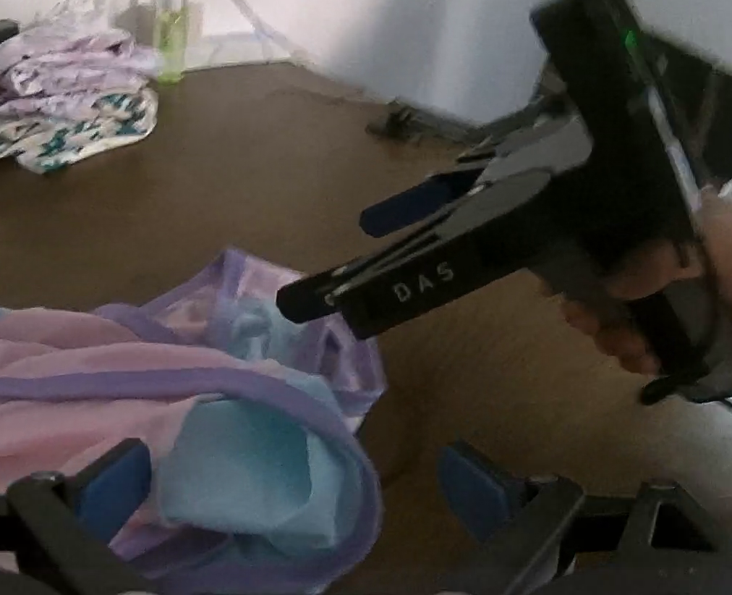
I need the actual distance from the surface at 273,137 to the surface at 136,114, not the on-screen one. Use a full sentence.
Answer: The distance from the surface at 273,137 to the surface at 136,114 is 4.9 inches.
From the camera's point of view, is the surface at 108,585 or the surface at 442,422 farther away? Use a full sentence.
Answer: For the surface at 442,422 versus the surface at 108,585, the deeper object is the surface at 442,422.
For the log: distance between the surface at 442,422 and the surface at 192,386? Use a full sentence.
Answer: The straight-line distance between the surface at 442,422 and the surface at 192,386 is 4.8 inches.
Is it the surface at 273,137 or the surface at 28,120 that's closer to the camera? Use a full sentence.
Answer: Between the surface at 273,137 and the surface at 28,120, the lens is nearest to the surface at 28,120.
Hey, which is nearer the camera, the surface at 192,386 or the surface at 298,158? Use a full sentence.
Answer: The nearer to the camera, of the surface at 192,386 and the surface at 298,158, is the surface at 192,386.
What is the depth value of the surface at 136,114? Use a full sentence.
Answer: From the lens, the surface at 136,114 is about 16.7 inches away.
